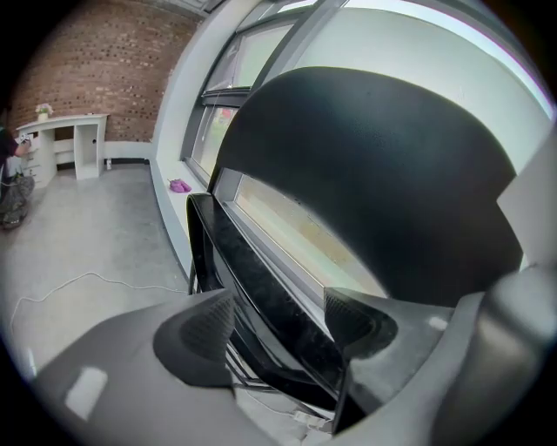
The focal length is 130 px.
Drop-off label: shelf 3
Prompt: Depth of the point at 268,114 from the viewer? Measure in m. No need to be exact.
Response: Approx. 0.16 m

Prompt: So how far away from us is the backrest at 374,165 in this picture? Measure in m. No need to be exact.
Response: Approx. 0.10 m

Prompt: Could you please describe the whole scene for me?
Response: A gripper is facing a black chair with a rounded back, next to large windows with grey frames. Further back there is a white desk against a brick wall, and a person is partly visible at the left edge. A thin white cable runs across the grey floor.

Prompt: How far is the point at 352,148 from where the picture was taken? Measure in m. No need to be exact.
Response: Approx. 0.11 m

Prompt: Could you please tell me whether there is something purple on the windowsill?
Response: Yes, there is.

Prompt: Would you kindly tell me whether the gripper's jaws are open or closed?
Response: They are open.

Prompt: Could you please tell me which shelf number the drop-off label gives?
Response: The drop-off label gives shelf 3.

